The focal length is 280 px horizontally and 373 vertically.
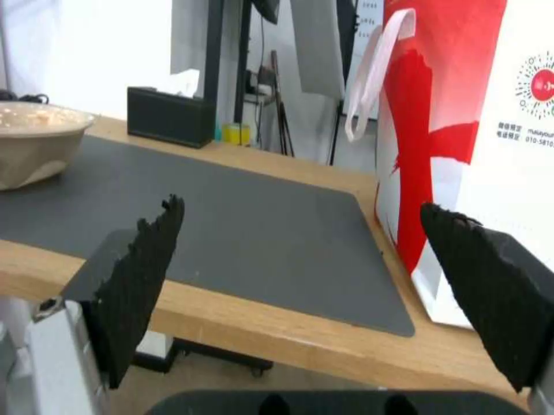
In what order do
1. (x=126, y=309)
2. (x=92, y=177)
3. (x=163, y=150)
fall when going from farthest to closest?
(x=163, y=150), (x=92, y=177), (x=126, y=309)

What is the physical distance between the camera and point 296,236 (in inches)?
17.20

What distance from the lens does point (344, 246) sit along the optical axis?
1.436 ft

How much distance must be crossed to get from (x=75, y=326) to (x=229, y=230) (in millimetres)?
350

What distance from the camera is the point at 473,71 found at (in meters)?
0.257

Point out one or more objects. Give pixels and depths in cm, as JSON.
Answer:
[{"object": "bowl", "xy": [34, 140], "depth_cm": 38.0}]

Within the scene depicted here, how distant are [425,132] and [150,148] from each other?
616mm

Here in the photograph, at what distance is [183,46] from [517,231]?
96.4 centimetres

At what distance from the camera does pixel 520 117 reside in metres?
0.249

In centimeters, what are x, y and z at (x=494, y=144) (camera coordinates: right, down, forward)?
(20.1, -4.3, 25.8)

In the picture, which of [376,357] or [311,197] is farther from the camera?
[311,197]

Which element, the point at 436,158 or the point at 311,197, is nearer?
the point at 436,158

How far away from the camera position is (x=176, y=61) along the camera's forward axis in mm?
912

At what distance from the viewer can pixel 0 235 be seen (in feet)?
1.053

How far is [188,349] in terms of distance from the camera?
123.2cm

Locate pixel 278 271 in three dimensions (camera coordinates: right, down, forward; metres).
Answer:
(0.001, 0.061, 0.354)

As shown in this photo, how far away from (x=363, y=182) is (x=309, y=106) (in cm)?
244.6

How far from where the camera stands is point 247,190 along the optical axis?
0.558 meters
